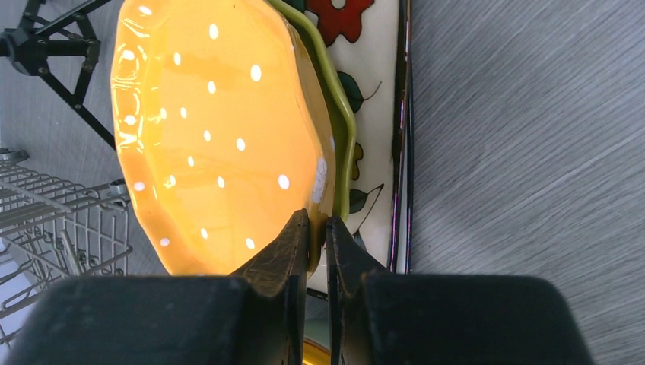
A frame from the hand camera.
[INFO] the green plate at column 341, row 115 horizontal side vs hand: Right.
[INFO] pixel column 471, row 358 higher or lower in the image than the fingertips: Lower.
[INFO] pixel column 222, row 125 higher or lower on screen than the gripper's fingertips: Higher.
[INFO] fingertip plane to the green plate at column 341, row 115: 52 mm.
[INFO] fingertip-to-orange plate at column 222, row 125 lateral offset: 49 mm to the left.
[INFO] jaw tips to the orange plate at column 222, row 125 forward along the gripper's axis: 46 mm.
